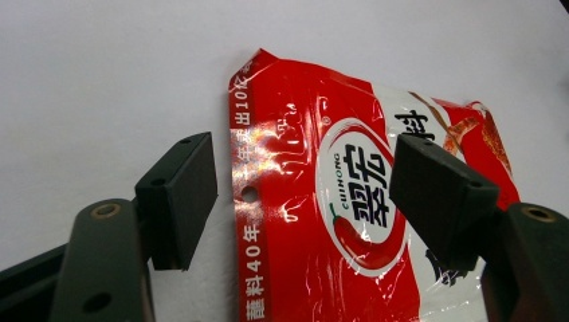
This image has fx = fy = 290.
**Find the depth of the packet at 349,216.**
5.8 in

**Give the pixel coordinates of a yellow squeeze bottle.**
not in view

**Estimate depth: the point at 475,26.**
11.5 in

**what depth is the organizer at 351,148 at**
can't see any organizer

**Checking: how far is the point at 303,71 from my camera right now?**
6.5 in

